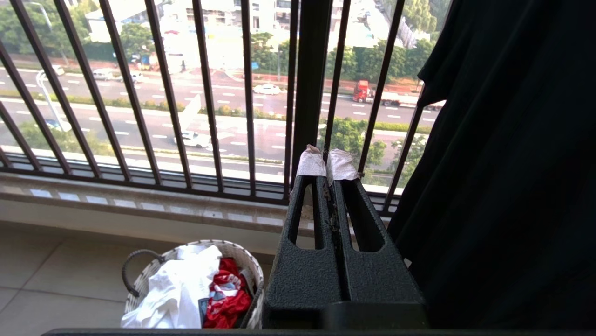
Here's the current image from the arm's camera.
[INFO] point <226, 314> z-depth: 79.5 cm.
